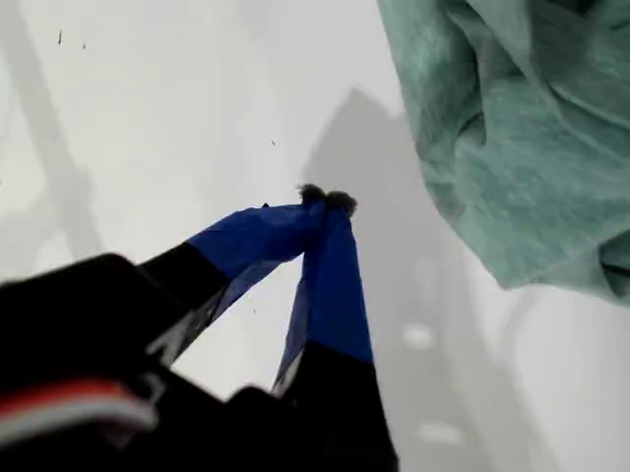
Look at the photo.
Seen from the camera, of the surface at (351,125) and the surface at (104,20) the further one is the surface at (104,20).
The distance of the surface at (319,48) from the surface at (351,125) is about 1.4 inches.
The range from the camera to the surface at (319,48) is 8.5 inches.
Between the surface at (200,187) and the surface at (450,317), the greater distance from the camera belongs to the surface at (200,187).
